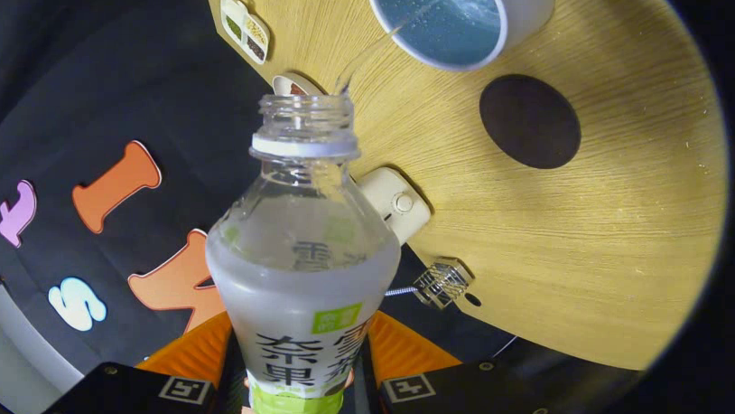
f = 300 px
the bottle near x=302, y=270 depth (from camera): 0.077 m
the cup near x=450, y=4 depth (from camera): 0.147 m
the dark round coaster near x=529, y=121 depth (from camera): 0.230 m
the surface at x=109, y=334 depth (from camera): 0.551 m
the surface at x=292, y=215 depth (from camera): 0.082 m
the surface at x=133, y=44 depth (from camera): 0.550 m
